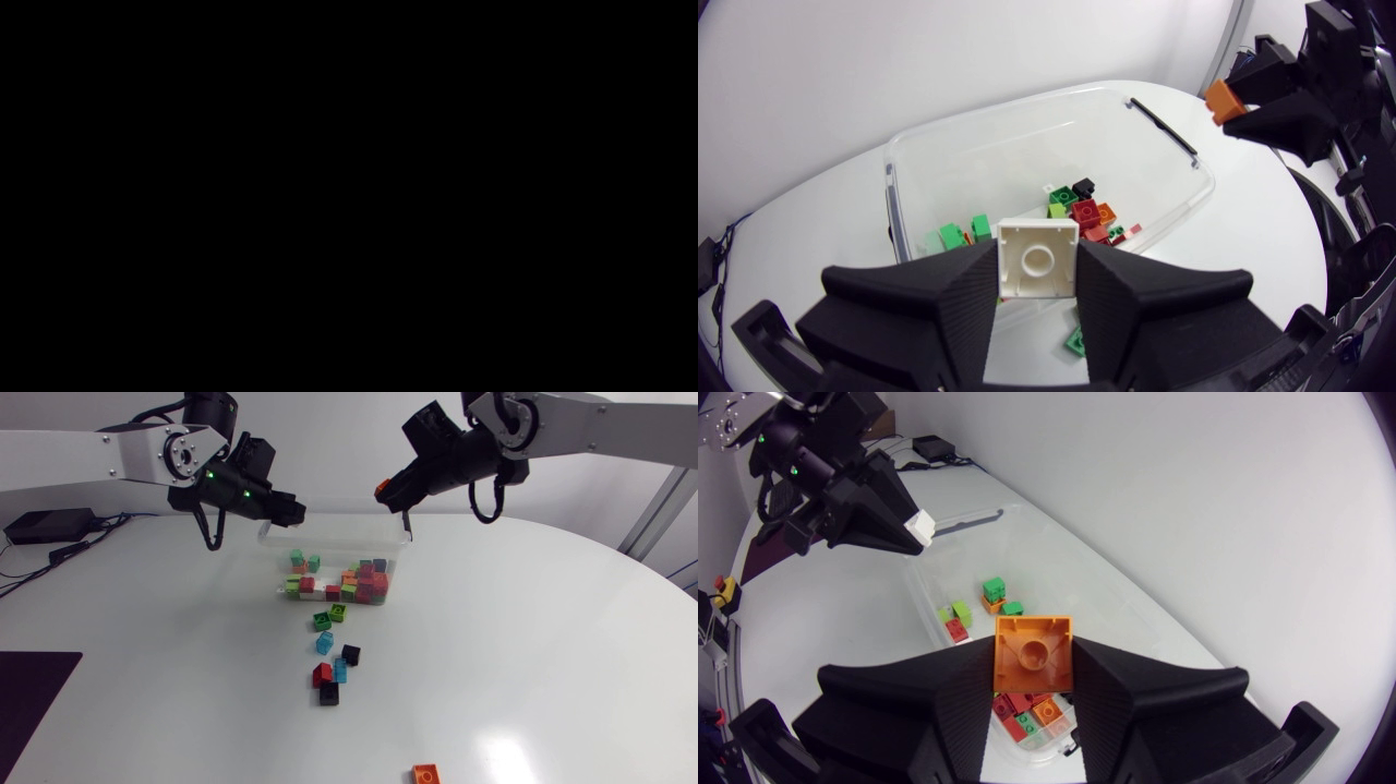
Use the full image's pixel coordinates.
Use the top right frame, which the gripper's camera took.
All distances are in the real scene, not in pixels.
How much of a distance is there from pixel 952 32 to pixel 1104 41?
0.43m

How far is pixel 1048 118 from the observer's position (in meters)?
0.28

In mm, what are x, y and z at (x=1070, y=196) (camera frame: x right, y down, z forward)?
(50, 28, 365)

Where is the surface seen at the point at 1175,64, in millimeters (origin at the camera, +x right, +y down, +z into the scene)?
(617, -505, 885)

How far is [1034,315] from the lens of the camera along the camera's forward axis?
27.2 centimetres

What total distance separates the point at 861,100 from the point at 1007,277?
1.527 feet

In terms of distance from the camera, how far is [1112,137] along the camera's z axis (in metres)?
0.32

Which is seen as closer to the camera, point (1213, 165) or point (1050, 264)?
point (1050, 264)

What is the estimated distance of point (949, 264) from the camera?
6.5 cm

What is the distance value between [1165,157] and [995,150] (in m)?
0.19

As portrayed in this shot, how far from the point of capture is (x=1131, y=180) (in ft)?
1.03

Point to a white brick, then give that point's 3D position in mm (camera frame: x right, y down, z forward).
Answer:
[1037,259], at (0, 32, 92)

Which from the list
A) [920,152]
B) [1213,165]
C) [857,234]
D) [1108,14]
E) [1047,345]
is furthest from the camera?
[1108,14]

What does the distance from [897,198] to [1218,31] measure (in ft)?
5.11

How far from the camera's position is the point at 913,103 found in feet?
1.47

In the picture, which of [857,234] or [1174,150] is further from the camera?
[857,234]

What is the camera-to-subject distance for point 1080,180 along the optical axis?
0.39 m

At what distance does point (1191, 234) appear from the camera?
0.36 metres
